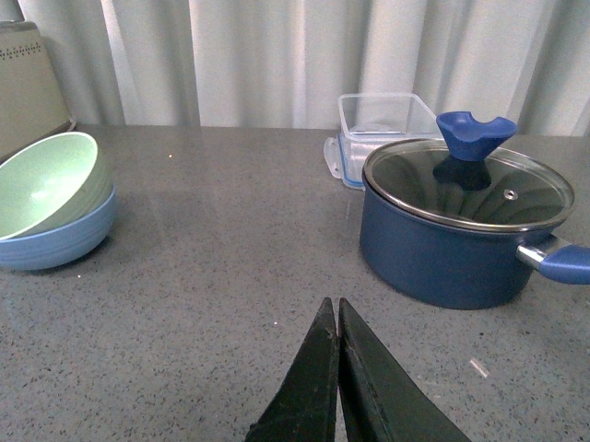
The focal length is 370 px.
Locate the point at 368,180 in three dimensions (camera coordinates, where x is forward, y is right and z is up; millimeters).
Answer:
(315, 62, 38)

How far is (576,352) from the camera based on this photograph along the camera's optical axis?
0.275 m

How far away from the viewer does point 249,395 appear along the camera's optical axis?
243 millimetres

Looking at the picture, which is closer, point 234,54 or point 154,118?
point 234,54

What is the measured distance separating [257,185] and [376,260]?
0.228 m

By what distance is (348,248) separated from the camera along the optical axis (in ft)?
1.254

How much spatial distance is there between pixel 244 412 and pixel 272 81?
1.963 ft

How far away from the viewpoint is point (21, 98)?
0.561m

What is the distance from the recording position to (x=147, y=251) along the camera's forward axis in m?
0.375

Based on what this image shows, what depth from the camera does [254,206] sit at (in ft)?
1.491

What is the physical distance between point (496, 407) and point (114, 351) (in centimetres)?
27.0

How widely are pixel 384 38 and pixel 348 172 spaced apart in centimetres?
26.7

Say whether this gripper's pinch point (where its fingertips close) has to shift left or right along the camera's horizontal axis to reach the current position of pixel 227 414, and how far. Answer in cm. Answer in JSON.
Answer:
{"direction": "left", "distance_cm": 5.1}

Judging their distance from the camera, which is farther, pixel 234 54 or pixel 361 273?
pixel 234 54

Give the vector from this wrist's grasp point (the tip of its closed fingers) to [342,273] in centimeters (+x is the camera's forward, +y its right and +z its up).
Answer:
(24.9, 3.7, -2.3)

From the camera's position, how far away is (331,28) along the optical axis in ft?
1.959

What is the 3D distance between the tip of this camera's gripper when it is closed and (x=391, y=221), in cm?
21.0

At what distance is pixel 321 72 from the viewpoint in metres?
0.640

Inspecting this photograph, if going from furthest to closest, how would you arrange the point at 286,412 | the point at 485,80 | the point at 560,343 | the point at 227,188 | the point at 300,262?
the point at 485,80
the point at 227,188
the point at 300,262
the point at 560,343
the point at 286,412

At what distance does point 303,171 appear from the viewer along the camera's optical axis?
54.0 centimetres

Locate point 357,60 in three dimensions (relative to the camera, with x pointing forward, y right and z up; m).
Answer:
(0.649, 0.110, 0.294)

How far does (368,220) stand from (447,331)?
0.376ft

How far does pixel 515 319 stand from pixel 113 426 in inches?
12.14

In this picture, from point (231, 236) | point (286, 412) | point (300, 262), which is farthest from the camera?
point (231, 236)

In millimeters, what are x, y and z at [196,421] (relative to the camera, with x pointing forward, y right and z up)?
(229, -62, -123)

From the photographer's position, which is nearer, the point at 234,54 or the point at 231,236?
the point at 231,236

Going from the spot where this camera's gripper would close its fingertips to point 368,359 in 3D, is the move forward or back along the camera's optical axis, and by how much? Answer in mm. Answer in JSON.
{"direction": "back", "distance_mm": 26}
